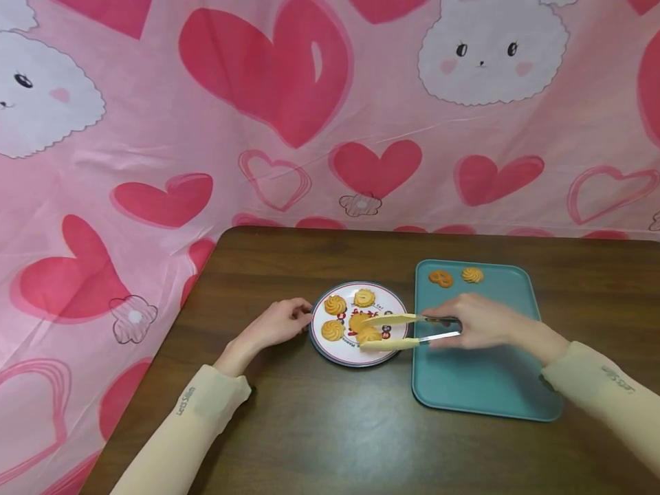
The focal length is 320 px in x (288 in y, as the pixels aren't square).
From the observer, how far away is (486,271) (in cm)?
61.7

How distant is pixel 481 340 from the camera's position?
418 mm

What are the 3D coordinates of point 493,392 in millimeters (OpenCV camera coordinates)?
(248, 246, 465)

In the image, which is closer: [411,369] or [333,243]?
[411,369]

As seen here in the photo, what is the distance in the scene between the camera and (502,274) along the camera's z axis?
1.991ft

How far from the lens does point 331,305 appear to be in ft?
1.954

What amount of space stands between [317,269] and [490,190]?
1.253ft

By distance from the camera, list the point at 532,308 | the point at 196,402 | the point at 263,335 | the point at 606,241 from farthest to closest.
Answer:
the point at 606,241 > the point at 532,308 > the point at 263,335 > the point at 196,402

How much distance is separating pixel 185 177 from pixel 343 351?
1.387 ft

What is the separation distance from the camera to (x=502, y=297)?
0.567 metres

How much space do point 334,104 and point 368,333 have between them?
40.1 centimetres

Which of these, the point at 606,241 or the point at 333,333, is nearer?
the point at 333,333

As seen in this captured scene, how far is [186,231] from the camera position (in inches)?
26.22

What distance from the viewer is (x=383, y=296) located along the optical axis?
0.602m

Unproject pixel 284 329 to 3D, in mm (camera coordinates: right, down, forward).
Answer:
(-69, 140, 503)

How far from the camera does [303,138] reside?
530 millimetres

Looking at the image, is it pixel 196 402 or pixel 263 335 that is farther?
pixel 263 335

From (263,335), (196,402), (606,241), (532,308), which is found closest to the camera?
(196,402)

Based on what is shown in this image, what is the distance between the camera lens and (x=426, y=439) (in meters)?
0.450

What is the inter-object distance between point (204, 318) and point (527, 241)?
702 mm

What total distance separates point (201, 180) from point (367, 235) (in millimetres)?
371

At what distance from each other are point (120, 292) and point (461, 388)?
542 millimetres

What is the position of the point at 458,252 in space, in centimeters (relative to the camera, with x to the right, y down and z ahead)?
(28.2, 1.3, 67.6)
